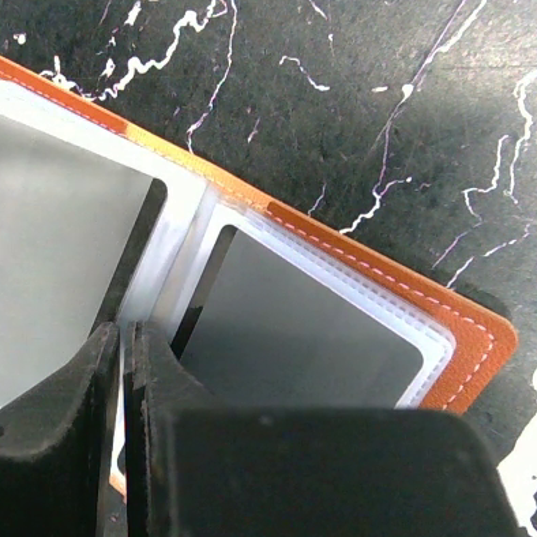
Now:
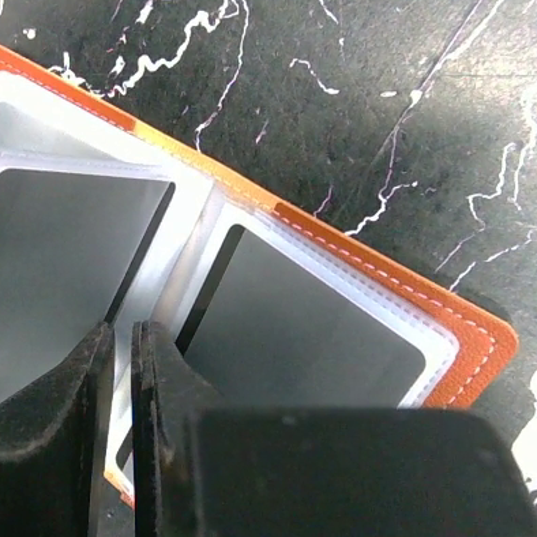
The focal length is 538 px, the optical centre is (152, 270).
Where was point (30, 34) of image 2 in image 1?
[20, 40]
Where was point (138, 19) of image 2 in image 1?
[126, 21]
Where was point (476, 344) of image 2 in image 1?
[475, 341]
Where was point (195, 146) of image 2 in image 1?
[187, 147]
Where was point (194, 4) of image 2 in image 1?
[182, 4]
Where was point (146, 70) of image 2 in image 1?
[136, 72]
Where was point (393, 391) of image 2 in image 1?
[390, 391]
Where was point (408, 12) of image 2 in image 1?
[397, 6]
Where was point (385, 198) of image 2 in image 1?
[379, 194]
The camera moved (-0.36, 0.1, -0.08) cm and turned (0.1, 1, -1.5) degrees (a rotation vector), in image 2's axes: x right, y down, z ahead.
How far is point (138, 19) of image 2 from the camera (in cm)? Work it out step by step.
Same point in image 1: (126, 21)
Lens distortion: small
With the camera's turn undone = (126, 21) rotated by (-0.1, -1, 1.5) degrees = (123, 21)
Shift in x = 123 - 138 = -15 px
Pixels from centre = 123 - 152 = -29 px
Depth = (focal length * move right - pixels from centre * move ahead) / shift = (538 * (-0.36) - (-29) * (-0.08)) / (-15) = (-193.68 - 2.32) / (-15) = -196 / (-15) = 13.1 cm
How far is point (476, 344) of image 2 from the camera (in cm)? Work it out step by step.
Same point in image 1: (475, 341)
Lens distortion: small
With the camera's turn undone = (475, 341) rotated by (-0.1, -1, 1.5) degrees = (460, 349)
Shift in x = 460 - 476 = -16 px
Pixels from centre = 460 - 152 = 308 px
Depth = (focal length * move right - pixels from centre * move ahead) / shift = (538 * (-0.36) - 308 * (-0.08)) / (-16) = (-193.68 - (-24.64)) / (-16) = -169.04 / (-16) = 10.6 cm
